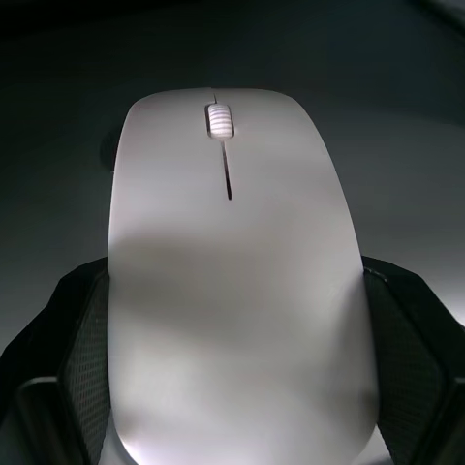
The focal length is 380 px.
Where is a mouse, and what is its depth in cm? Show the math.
Position in the image: (240, 346)
Opposite edges: (109, 276), (361, 276)
Size in the image = 361 − 109 = 252 px
Actual size ≈ 5.4 cm
Distance from the camera = focal length × actual size ÷ size in the image = 380 × 5.4 ÷ 252 = 8.1 cm
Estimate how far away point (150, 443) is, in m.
0.07
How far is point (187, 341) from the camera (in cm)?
7.7
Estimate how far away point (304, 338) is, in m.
0.08
